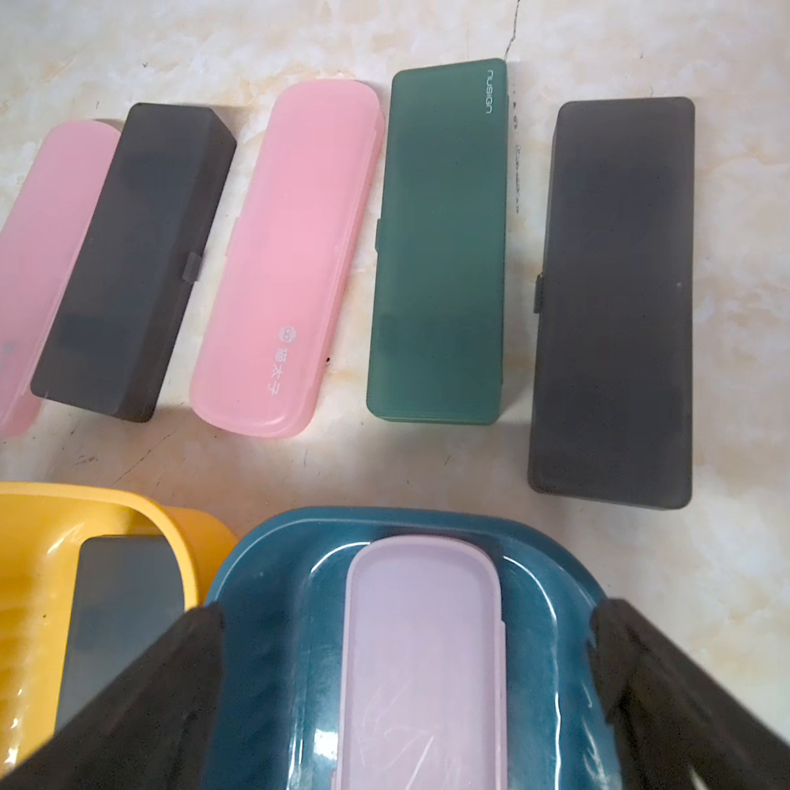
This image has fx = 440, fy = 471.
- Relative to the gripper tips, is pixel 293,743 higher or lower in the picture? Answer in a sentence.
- Pixel 293,743 is lower in the picture.
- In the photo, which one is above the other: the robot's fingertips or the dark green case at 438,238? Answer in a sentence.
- In the photo, the dark green case at 438,238 is above the robot's fingertips.
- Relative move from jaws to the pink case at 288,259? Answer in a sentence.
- Travel 0.075 m left, 0.033 m up and 0.216 m forward.
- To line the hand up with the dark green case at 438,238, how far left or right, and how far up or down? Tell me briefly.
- 0.016 m right and 0.048 m up, then it's aligned.
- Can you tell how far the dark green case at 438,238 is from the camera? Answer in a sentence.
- I'd estimate 0.250 m.
